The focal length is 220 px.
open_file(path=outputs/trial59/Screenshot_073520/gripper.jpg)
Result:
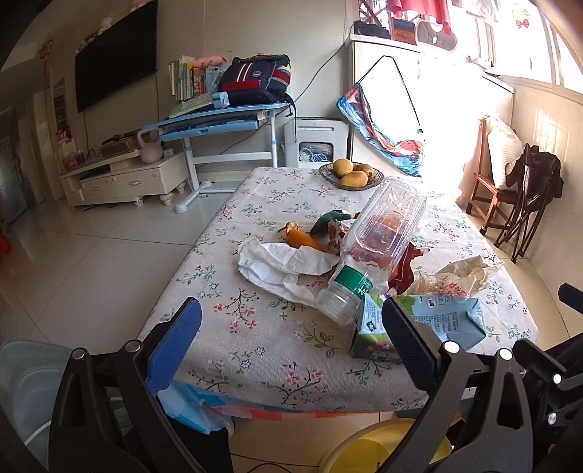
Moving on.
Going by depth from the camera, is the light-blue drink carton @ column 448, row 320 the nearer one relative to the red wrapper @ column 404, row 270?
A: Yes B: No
A
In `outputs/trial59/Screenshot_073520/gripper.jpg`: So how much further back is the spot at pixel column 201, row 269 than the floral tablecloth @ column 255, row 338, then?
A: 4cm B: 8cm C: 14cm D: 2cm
B
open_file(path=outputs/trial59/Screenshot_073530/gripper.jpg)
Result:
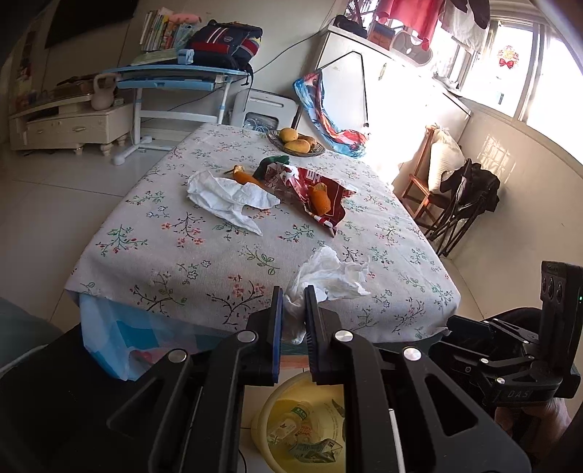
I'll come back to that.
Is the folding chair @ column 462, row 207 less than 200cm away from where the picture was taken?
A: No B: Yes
B
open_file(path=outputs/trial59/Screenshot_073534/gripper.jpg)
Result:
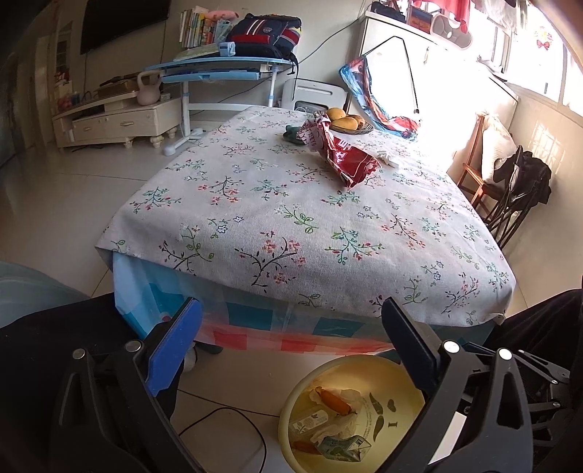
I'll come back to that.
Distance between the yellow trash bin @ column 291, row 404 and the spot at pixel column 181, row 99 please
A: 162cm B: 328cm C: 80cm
A
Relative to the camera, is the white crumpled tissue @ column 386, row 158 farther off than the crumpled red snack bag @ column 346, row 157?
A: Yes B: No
A
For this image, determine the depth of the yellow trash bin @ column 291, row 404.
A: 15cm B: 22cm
B
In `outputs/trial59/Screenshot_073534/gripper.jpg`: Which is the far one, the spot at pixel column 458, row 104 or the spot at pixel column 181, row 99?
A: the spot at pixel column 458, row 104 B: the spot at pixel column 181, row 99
B
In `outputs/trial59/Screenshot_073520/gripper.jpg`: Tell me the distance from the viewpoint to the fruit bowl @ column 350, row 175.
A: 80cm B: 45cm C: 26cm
B
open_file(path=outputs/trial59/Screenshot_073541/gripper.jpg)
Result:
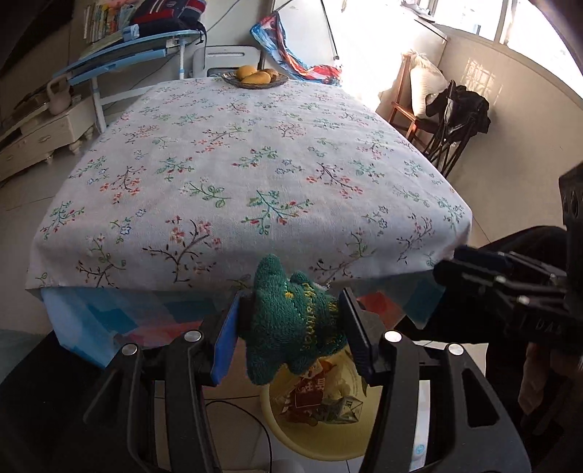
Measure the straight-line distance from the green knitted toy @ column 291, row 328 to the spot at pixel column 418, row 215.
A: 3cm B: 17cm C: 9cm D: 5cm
B
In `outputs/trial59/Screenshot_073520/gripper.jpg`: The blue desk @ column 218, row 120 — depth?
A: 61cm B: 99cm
B
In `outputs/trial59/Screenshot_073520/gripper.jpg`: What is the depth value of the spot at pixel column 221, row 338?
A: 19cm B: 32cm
A
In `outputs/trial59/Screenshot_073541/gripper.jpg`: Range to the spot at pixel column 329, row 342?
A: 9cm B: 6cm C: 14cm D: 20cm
A
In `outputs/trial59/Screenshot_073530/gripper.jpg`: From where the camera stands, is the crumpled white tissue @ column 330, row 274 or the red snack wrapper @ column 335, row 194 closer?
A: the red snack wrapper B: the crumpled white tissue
B
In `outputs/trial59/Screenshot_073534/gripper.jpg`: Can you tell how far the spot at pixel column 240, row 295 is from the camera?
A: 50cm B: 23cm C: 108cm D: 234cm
B
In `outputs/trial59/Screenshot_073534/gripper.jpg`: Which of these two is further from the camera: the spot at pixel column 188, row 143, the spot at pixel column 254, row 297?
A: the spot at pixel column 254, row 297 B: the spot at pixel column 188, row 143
B
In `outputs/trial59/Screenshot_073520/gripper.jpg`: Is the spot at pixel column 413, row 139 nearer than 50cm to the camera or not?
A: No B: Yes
A
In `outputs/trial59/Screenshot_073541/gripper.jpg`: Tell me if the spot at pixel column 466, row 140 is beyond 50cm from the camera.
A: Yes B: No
A
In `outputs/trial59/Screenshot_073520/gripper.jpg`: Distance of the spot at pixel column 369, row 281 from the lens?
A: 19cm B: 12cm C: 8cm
A
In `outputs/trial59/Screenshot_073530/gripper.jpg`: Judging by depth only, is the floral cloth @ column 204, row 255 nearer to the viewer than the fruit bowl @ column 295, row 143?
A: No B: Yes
B
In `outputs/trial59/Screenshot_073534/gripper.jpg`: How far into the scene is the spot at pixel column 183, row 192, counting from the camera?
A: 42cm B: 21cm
B
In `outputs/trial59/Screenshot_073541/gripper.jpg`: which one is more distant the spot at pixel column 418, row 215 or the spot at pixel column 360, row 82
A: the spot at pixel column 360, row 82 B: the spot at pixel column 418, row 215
A
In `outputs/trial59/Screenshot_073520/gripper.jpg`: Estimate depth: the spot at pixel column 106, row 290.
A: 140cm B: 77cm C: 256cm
B
